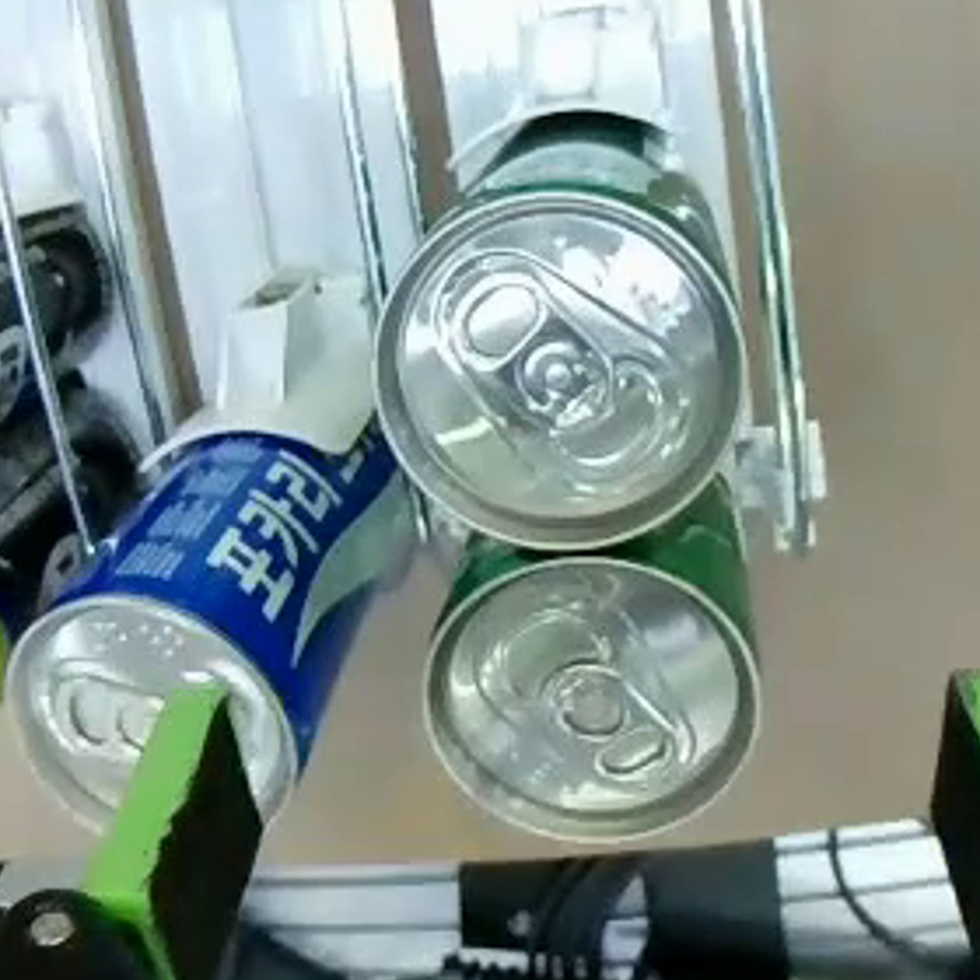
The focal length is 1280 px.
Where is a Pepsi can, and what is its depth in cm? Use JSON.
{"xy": [243, 572], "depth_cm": 20.2}
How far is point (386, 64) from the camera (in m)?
0.30
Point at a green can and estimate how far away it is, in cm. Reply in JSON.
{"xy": [593, 677], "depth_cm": 18.3}
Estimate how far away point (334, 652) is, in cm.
22.0
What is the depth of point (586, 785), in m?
0.19
